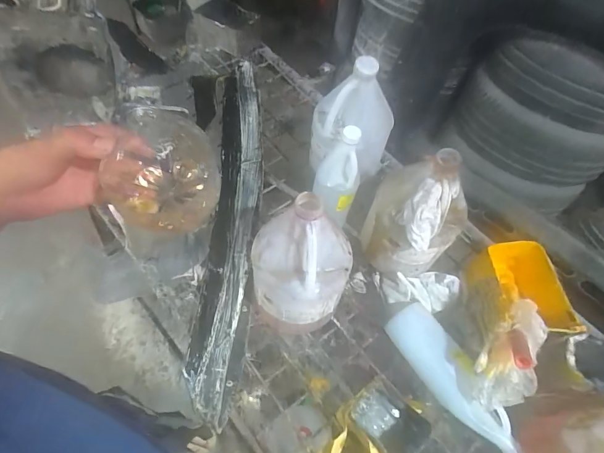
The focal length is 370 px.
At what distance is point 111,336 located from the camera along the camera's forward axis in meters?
1.322

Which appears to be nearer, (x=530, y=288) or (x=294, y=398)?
(x=294, y=398)

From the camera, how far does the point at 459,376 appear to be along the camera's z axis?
0.569 metres

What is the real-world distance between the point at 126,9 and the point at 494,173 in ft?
6.674

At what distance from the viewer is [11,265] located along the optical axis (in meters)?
1.460

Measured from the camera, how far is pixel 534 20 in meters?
1.181

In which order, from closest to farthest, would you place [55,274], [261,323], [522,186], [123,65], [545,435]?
[545,435], [261,323], [123,65], [55,274], [522,186]

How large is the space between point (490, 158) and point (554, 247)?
54.0 cm

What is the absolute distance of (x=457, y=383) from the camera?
0.578 m

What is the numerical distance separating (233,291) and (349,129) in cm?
34.1

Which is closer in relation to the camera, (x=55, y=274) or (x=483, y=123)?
(x=55, y=274)

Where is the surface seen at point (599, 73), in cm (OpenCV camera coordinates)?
(93.8, -48.4, 117.0)

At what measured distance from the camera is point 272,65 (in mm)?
1004

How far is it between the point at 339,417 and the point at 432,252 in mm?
309

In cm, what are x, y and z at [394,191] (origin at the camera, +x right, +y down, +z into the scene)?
(15.2, -5.7, 60.8)

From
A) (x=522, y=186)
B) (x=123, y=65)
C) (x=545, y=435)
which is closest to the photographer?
(x=545, y=435)

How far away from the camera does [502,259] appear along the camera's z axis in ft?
2.307

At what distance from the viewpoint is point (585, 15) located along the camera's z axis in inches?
43.30

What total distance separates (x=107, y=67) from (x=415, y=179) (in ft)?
1.809

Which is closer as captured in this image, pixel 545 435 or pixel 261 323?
pixel 545 435

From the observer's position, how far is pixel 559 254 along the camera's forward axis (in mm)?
1295

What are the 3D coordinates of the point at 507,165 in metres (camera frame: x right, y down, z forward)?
(0.903, -0.267, 1.627)

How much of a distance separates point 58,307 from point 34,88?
102.7 centimetres
